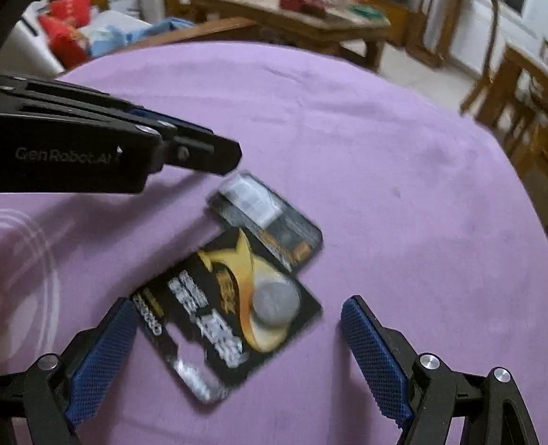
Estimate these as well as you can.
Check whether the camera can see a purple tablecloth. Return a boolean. True
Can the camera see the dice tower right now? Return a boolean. False
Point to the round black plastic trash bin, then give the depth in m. I don't see the round black plastic trash bin anywhere in the frame.
